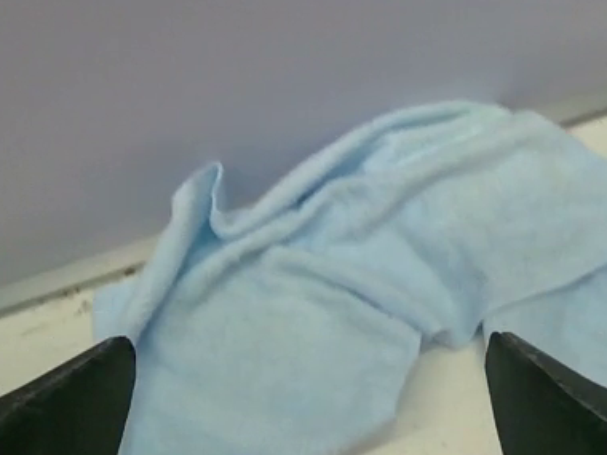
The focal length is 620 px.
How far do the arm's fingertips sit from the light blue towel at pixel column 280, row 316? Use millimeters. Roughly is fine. 299
